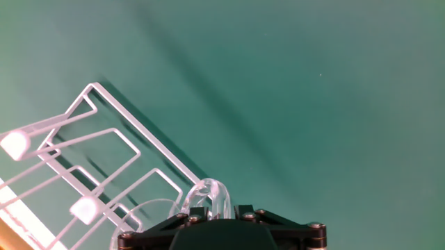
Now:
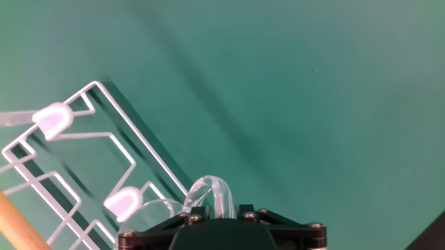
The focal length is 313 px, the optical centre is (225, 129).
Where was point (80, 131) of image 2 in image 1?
[91, 131]
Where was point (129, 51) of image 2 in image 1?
[118, 51]
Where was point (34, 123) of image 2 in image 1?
[54, 127]
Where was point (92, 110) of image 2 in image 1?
[95, 110]
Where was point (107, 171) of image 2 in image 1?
[119, 162]
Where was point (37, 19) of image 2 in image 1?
[36, 31]
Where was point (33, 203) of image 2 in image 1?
[68, 190]
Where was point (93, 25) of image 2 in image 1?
[82, 30]
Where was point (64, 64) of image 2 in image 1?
[66, 70]
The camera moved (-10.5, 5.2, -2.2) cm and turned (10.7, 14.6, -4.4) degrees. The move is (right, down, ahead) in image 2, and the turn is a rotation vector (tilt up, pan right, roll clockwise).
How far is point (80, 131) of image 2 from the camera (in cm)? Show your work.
Same point in image 1: (91, 131)
Lens distortion: small
Without the rotation = (91, 131) rotated by (-10.7, -14.6, 4.4) degrees = (-23, 180)
Parallax in x = -23 - 80 = -103 px
Pixels from centre = -23 - 225 = -248 px
Depth = (focal length * move right - pixels from centre * move ahead) / parallax = (313 * (-10.5) - (-248) * (-2.2)) / (-103) = (-3286.5 - 545.6) / (-103) = -3832.1 / (-103) = 37.2 cm
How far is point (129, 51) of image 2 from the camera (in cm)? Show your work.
Same point in image 1: (118, 51)
Lens distortion: small
Without the rotation = (118, 51) rotated by (-10.7, -14.6, 4.4) degrees = (29, 93)
Parallax in x = 29 - 129 = -100 px
Pixels from centre = 29 - 225 = -196 px
Depth = (focal length * move right - pixels from centre * move ahead) / parallax = (313 * (-10.5) - (-196) * (-2.2)) / (-100) = (-3286.5 - 431.2) / (-100) = -3717.7 / (-100) = 37.2 cm
